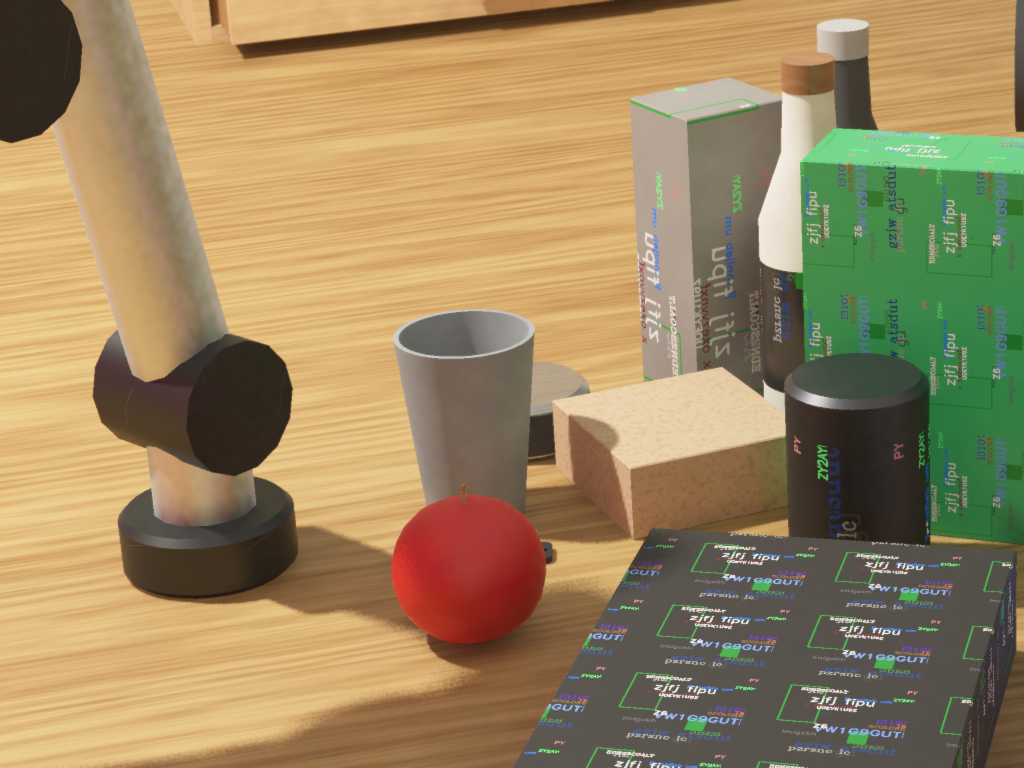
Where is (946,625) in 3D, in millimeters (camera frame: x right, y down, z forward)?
(200, 111, 1278)

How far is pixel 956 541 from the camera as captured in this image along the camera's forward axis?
1.492 metres

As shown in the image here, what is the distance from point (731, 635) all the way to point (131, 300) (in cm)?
36.9

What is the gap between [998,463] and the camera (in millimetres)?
1470

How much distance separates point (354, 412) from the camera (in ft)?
5.654

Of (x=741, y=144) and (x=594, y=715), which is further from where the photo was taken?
(x=741, y=144)

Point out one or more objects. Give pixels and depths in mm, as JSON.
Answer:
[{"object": "cup", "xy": [469, 401], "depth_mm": 1506}, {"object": "can", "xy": [858, 449], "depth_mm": 1402}]

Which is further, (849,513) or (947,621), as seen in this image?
(849,513)

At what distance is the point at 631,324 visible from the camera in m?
1.841

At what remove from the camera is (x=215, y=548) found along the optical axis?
1.470m

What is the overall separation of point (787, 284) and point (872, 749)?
45.2cm

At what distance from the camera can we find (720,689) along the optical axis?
1.233 meters

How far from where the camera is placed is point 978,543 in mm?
1488

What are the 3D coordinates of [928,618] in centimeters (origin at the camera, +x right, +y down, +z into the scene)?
(19.3, 10.9, 128.6)

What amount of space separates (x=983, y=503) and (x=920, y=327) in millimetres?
103

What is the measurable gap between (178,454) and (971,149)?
0.446 m

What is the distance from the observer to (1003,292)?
1.435 metres

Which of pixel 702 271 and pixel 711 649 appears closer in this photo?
pixel 711 649
